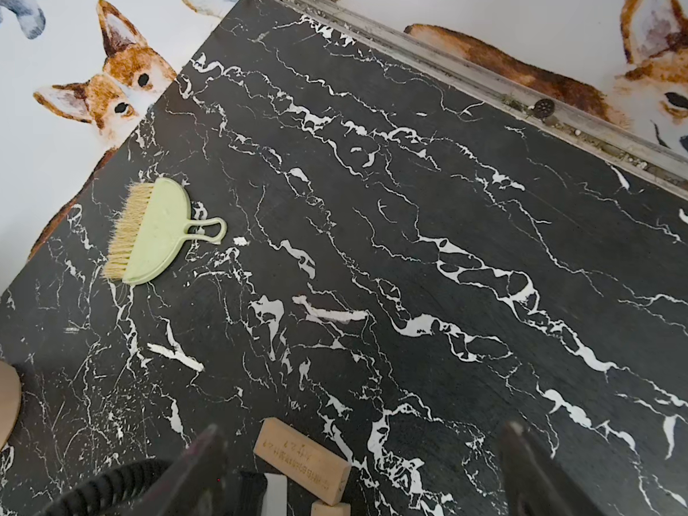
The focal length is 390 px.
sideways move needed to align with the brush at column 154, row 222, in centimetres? left: 24.3 cm
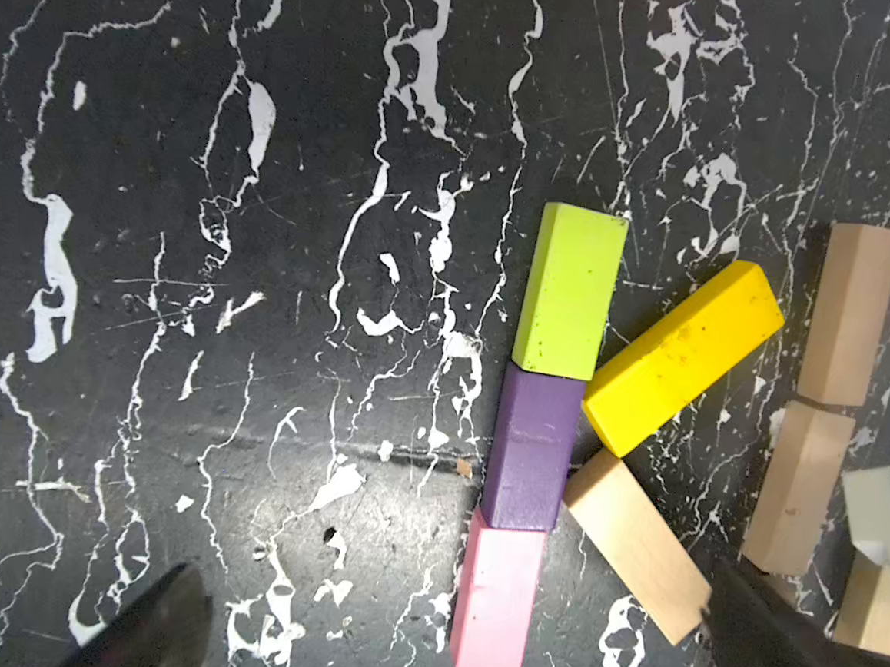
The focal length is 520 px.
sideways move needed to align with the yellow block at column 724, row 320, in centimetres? right: 10.6 cm
